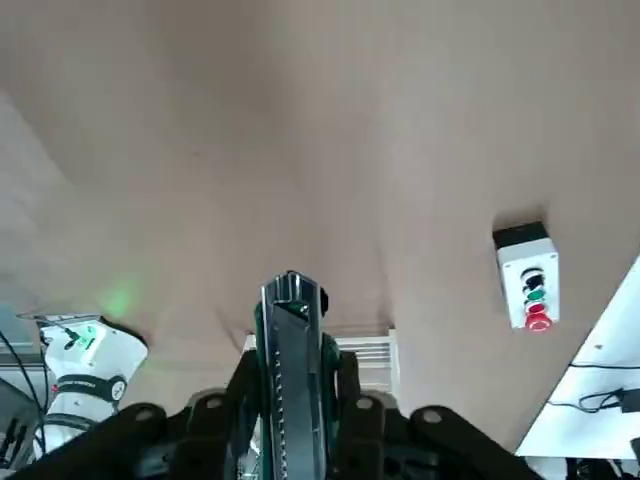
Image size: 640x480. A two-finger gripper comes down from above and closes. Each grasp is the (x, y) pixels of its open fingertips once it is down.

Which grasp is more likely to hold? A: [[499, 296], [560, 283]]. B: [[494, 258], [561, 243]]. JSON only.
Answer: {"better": "A", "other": "off_balance"}

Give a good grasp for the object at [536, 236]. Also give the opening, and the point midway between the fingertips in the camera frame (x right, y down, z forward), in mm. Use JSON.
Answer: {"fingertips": [[497, 289], [560, 276]], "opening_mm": 90, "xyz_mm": [317, 58, 592]}

